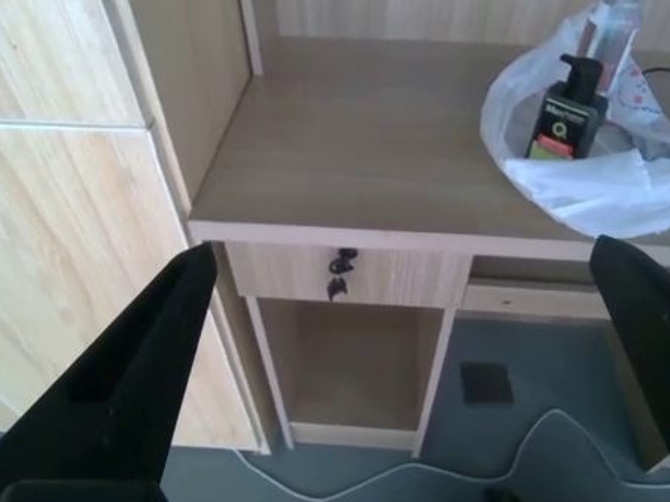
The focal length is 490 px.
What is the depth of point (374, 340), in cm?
104.6
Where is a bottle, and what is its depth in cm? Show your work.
Location: (612, 39)
Opposite edges: (583, 32), (628, 50)
Size in the image = √((628 - 583)² + (50 - 32)²) = 48 px
Physical size ≈ 5.6 cm
Depth = focal length · physical size / size in the image = 490 · 5.6 / 48 = 57.2 cm
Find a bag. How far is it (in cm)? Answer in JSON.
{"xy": [621, 194], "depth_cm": 46.4}
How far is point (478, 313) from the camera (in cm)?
121.1
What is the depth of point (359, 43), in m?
0.77
